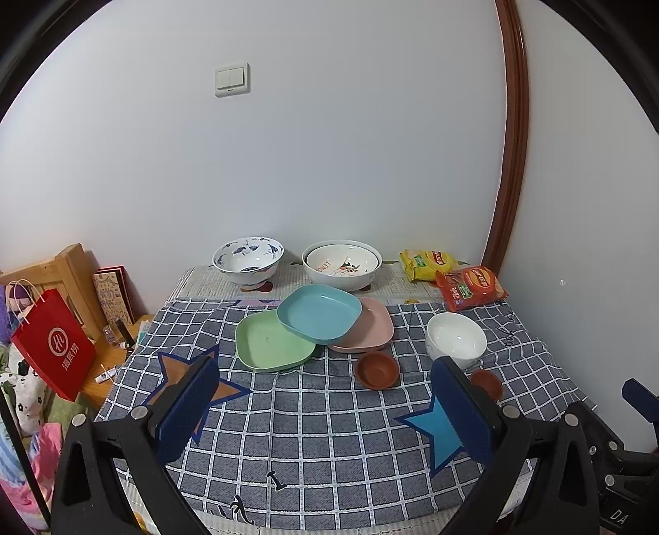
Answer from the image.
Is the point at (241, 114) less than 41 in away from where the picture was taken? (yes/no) Yes
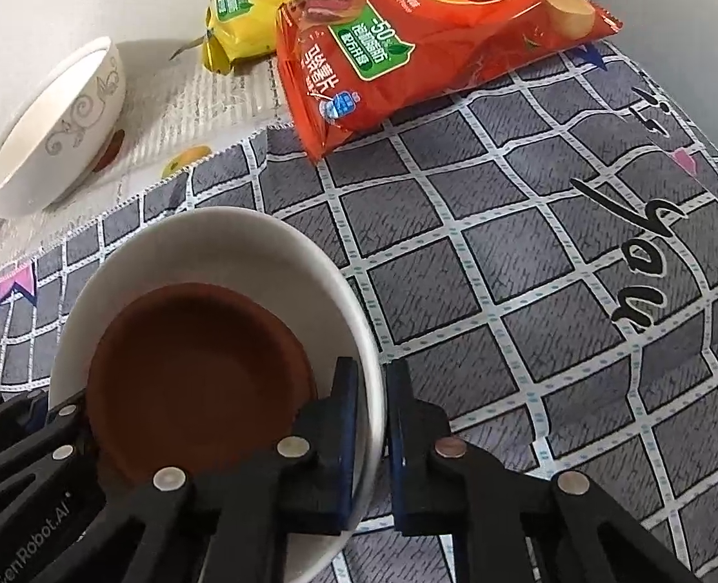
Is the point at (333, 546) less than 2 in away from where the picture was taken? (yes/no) No
